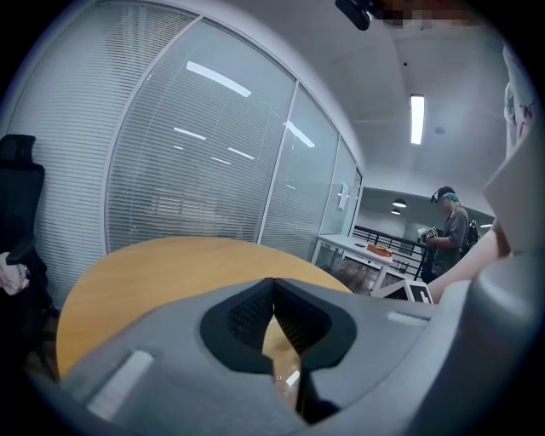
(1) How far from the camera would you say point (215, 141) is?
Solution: It's roughly 71.6 cm from the lens.
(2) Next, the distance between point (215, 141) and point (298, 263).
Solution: Roughly 90.5 cm.
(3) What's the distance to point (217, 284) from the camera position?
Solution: Roughly 37.1 cm from the viewpoint.
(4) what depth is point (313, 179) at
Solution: Looks like 146.0 cm.
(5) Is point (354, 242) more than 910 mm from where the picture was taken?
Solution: Yes.
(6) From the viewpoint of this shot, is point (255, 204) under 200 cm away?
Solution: Yes.
